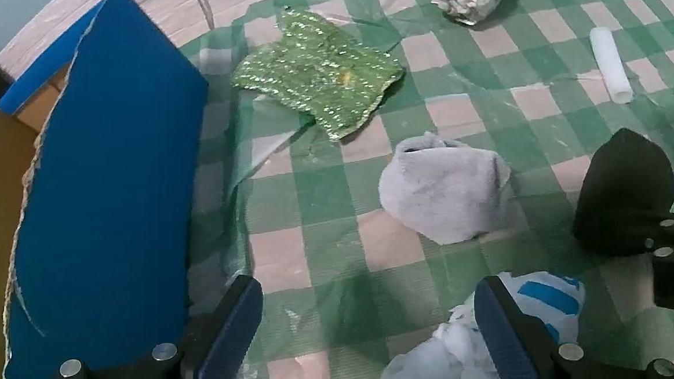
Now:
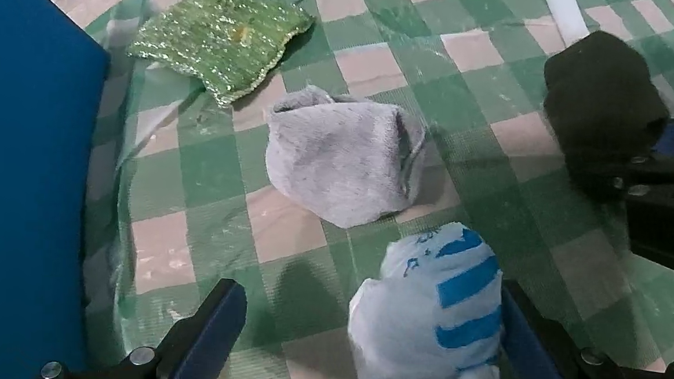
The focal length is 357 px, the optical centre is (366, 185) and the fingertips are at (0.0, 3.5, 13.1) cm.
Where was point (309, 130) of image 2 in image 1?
[430, 167]
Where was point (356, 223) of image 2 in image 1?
[452, 242]
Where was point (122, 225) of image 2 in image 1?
[241, 236]
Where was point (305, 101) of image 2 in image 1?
[426, 144]
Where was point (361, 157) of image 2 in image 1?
[467, 190]
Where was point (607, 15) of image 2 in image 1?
[644, 67]
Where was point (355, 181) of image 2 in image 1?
[459, 208]
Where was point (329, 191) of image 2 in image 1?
[438, 215]
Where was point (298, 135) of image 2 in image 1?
[421, 171]
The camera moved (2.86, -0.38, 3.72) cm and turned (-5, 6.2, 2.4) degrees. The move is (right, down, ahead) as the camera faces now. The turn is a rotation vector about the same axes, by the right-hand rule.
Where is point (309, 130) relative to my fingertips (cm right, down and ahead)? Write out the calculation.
Match in image 1: (430, 167)
Lens distortion: small
Corrected for the turn = (430, 167) rotated by (5, -6.2, -2.4) degrees = (390, 134)
Disparity in x = 390 - 309 = 81 px
Pixels from centre = 390 - 366 = 24 px
Depth = (focal length * move right - pixels from centre * move ahead) / disparity = (357 * 2.86 - 24 * 3.72) / 81 = (1021.02 - 89.28) / 81 = 931.74 / 81 = 11.5 cm
Right of the camera = (x - centre x) * depth / focal length = (309 - 366) * 11.5 / 357 = -1.8 cm
Down from the camera = (y - centre y) * depth / focal length = (130 - 185) * 11.5 / 357 = -1.8 cm
Offset = (right, down, depth) - fingertips = (-1.8, -1.8, 11.5) - (0.0, 3.5, 13.1) = (-1.8, -5.3, -1.6) cm
If I closed now, would that point be between the fingertips? no
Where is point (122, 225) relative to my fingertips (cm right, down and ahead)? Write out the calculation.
Match in image 1: (241, 236)
Lens distortion: too large to triangulate
Estimated depth: about 14.0 cm
Right of the camera: about -11.6 cm
Down from the camera: about 1.9 cm
Offset = (right, down, depth) - fingertips = (-11.6, 1.9, 14.0) - (0.0, 3.5, 13.1) = (-11.6, -1.6, 0.9) cm
If I closed now, would that point be between the fingertips? no
